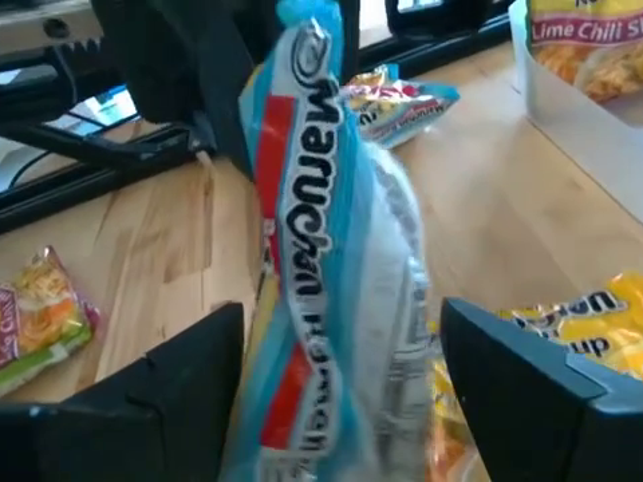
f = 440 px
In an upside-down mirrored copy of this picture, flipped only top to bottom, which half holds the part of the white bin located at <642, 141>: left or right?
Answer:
right
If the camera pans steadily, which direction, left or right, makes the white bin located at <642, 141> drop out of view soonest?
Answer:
left
